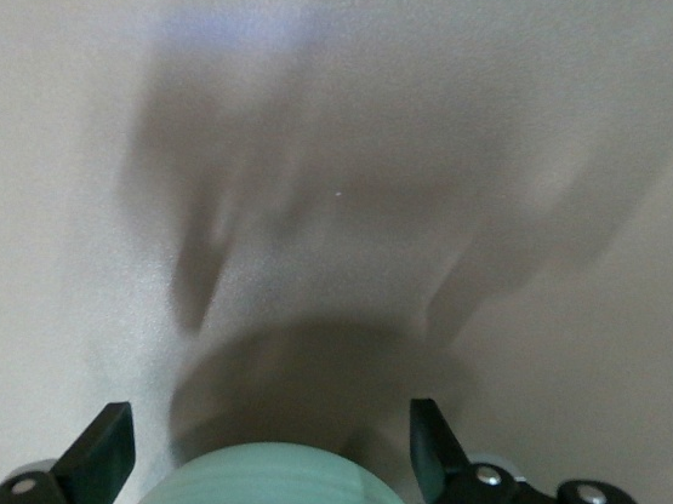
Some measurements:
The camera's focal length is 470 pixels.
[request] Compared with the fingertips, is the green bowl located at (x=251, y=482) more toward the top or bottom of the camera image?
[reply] bottom
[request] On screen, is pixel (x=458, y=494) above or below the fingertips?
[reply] below
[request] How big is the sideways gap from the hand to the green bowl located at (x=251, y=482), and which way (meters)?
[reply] 0.006 to the left
